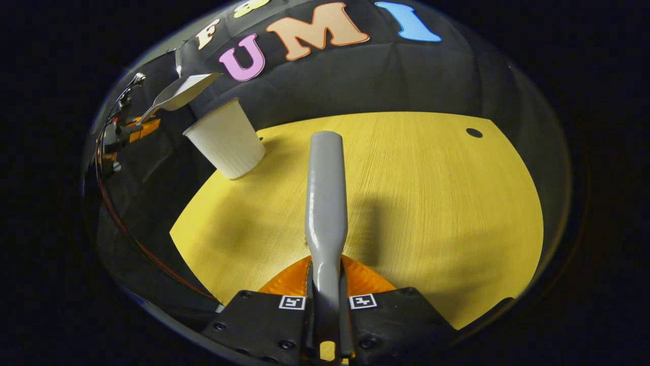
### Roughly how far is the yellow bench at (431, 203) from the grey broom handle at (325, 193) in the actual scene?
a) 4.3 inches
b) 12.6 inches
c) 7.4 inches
c) 7.4 inches

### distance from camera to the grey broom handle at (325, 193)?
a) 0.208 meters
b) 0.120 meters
b) 0.120 meters

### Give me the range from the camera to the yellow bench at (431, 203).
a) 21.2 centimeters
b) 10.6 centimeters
a) 21.2 centimeters

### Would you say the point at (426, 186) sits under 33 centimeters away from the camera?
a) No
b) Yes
b) Yes

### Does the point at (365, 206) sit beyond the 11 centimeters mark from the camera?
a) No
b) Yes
b) Yes

